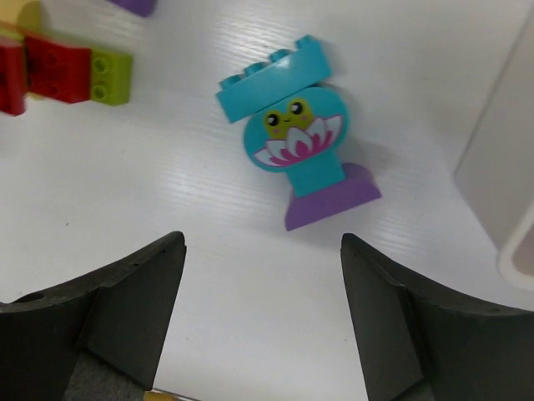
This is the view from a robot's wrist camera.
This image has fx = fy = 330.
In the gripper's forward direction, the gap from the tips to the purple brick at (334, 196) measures 4.9 cm.
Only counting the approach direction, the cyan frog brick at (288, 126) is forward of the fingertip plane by 6.9 cm.
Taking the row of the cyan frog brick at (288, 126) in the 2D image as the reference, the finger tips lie below it.
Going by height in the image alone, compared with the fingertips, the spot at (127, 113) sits higher.
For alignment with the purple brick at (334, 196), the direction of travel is right.
